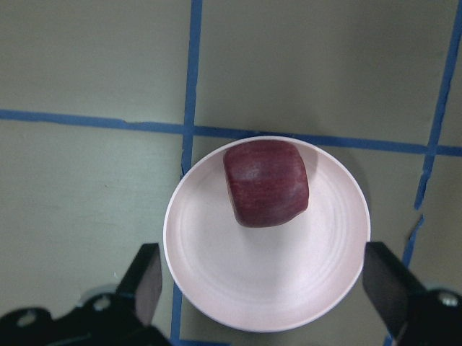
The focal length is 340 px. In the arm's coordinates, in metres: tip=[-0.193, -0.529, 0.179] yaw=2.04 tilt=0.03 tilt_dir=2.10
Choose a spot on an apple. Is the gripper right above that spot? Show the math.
Apple: at (267, 184)
Spot straight below the gripper: (250, 196)
Error right in the picture ≈ 0.013 m
Error up in the picture ≈ 0.009 m
Picture right, in the arm's axes = (cos(yaw), sin(yaw)) = (cos(2.04), sin(2.04)) = (-0.452, 0.892)
Picture up, in the arm's axes = (-sin(yaw), cos(yaw)) = (-0.892, -0.452)
Move = error right × picture right + error up × picture up = 0.013 × (-0.452, 0.892) + 0.009 × (-0.892, -0.452) = (-0.014, 0.008) m
Target = tip + move = (-0.193, -0.529) + (-0.014, 0.008) = (-0.207, -0.521) m
Length of the move = √((-0.014)² + 0.008²) = 0.016 m
Lined up (within 0.02 m)? 0.016 < 0.02, so yes
